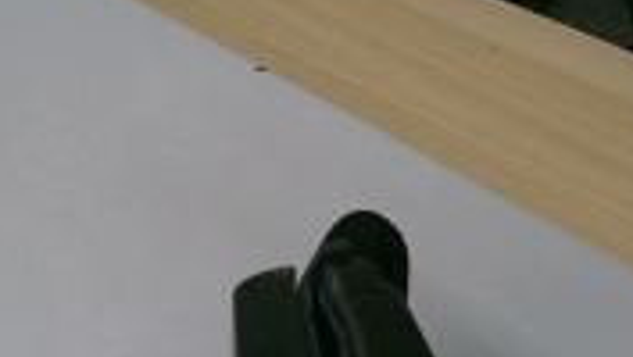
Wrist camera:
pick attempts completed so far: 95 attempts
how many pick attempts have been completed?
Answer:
95 attempts
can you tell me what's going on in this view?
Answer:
a dark gripper reaches up from the bottom edge over a plain whitish surface. a strip of light wood runs diagonally across the upper right, with something dark just past it in the corner.
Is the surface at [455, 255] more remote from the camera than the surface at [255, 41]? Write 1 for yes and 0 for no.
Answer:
0
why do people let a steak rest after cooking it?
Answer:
resting helps the meat hold on to its juices when you cut it.
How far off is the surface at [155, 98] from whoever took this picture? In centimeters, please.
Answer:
26.1
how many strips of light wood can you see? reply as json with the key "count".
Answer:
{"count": 1}
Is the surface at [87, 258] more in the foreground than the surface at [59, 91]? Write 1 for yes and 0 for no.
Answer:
1
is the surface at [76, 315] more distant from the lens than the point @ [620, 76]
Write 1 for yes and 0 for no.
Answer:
0
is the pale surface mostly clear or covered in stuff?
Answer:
it's mostly clear, with just a tiny dark speck on it.
